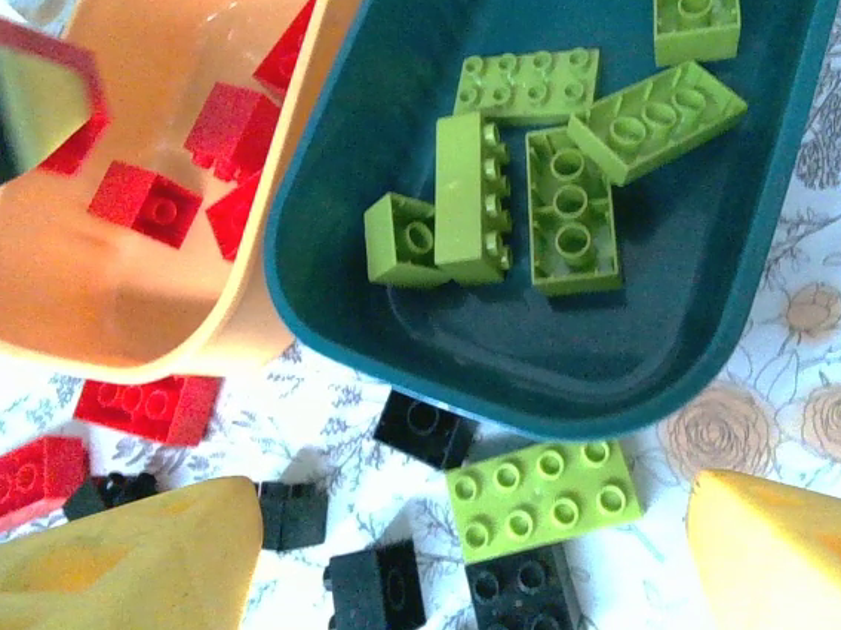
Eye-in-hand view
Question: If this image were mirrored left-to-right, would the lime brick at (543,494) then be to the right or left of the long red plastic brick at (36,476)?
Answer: left

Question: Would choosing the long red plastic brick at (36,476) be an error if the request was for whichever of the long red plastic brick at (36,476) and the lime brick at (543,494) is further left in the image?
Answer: no

